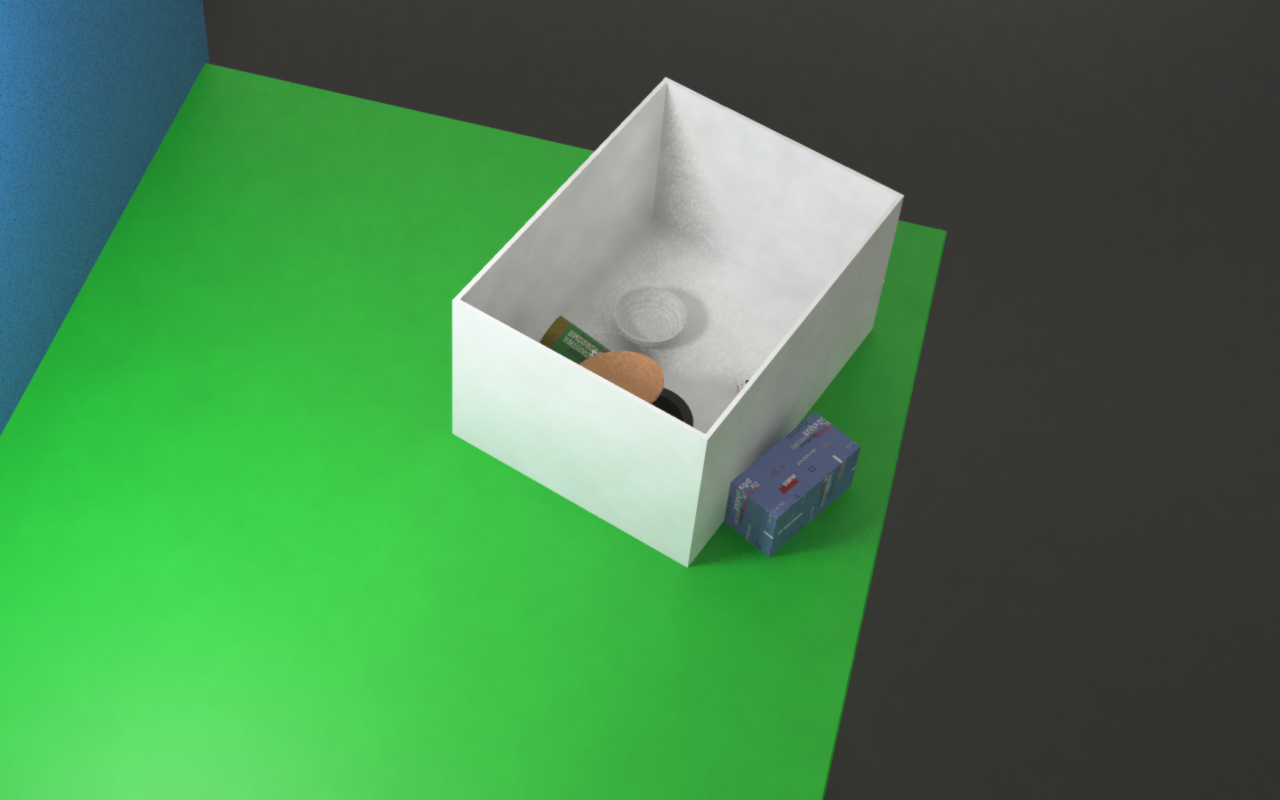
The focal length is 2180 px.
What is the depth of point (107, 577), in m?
2.213
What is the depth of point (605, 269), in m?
2.512
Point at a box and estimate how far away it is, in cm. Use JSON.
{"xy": [791, 484], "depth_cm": 225.5}
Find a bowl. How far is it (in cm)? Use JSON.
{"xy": [650, 316], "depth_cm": 246.8}
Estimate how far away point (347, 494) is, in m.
2.297
